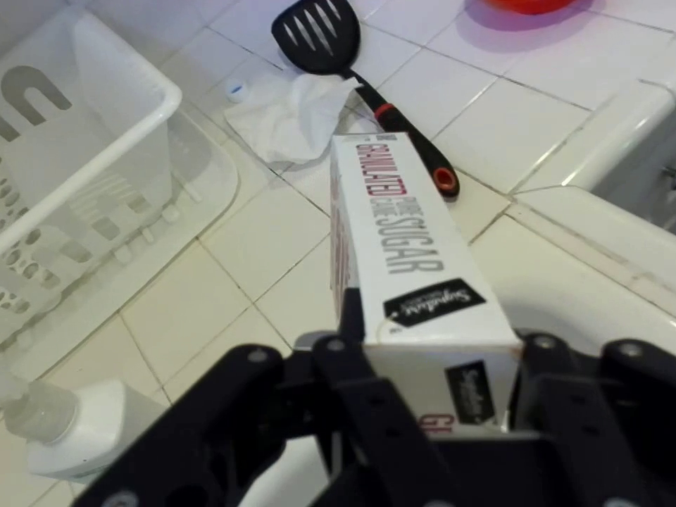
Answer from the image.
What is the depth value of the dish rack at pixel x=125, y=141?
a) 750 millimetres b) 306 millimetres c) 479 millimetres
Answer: c)
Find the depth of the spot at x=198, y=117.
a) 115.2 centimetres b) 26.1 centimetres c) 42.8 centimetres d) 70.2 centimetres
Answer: d)
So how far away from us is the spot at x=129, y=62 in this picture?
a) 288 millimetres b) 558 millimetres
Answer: b)
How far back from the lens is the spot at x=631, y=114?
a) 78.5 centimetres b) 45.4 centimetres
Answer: b)
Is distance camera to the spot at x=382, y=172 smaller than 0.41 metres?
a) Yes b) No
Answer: a)
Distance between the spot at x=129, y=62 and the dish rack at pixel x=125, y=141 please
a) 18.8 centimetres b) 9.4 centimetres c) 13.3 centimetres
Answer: c)
